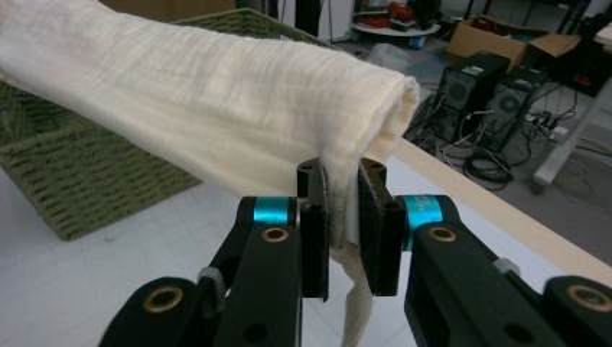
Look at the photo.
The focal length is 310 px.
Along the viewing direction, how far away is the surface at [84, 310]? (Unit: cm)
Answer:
26.7 centimeters
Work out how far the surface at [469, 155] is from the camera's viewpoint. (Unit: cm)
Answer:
155.1 centimeters
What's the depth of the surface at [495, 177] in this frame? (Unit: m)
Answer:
1.440 meters
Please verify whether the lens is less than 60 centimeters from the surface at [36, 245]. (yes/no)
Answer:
Yes
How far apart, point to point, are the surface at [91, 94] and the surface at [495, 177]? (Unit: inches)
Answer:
63.3 inches
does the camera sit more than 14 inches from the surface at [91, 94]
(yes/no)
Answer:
No
